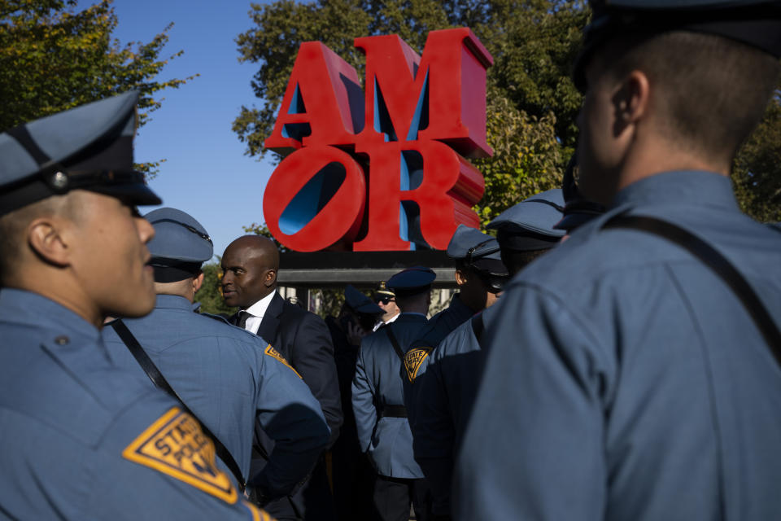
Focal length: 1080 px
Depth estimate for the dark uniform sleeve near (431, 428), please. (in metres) Roughly 3.43 m from the viewpoint.
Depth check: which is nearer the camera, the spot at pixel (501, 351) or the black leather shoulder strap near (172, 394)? That would be the spot at pixel (501, 351).
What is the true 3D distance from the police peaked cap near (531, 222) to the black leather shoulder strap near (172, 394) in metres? Somewhere around 1.13 m.
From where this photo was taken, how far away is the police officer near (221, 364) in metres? That's 3.09 m.
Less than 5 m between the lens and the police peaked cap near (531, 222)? Yes.
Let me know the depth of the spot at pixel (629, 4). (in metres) 1.99 m or so.
